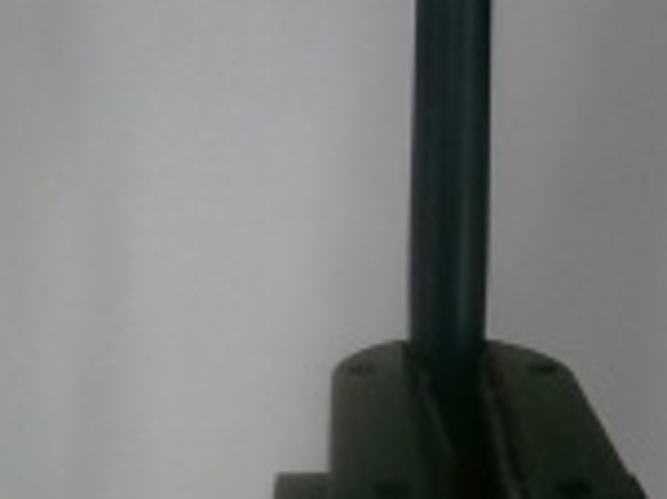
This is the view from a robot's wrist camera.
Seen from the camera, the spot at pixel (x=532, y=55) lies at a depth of 7.7 in.
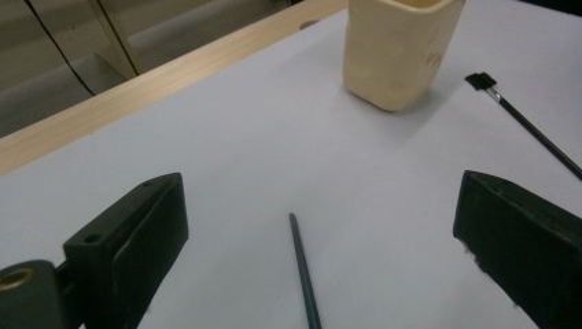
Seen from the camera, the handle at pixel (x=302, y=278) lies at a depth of 8.3 in.
